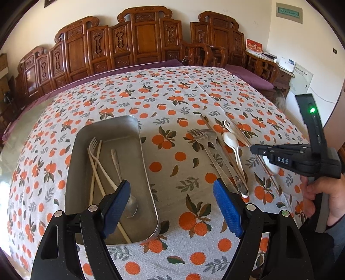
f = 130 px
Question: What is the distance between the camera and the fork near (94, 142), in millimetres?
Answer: It's roughly 237 mm from the lens.

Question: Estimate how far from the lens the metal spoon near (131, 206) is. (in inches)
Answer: About 6.9 in from the camera.

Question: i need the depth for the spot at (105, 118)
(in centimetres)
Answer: Somewhere near 31.4 cm.

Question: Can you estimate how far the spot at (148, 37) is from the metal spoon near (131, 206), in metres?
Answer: Approximately 1.340 m.

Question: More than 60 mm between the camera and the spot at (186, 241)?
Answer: yes

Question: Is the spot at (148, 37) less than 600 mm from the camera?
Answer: no

